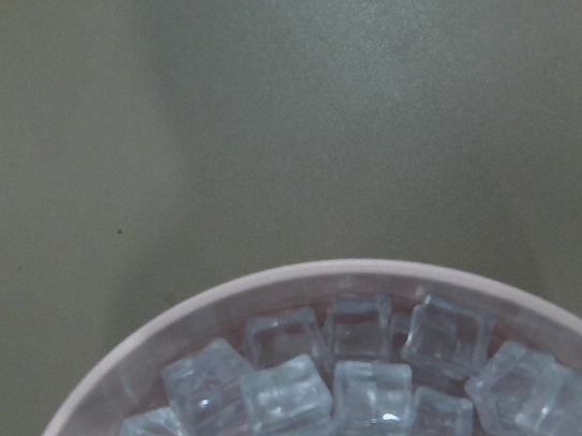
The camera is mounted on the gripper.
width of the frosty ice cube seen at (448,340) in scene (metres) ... 0.025
